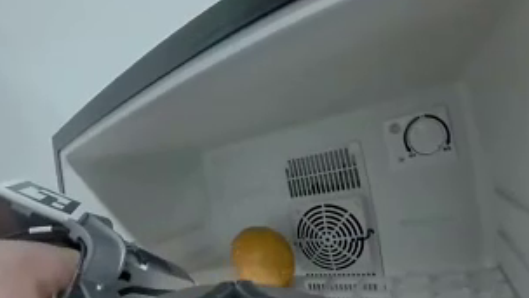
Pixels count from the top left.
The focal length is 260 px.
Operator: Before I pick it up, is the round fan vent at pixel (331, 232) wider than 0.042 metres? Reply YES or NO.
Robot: YES.
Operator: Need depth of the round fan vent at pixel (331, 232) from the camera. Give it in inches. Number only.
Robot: 10.7
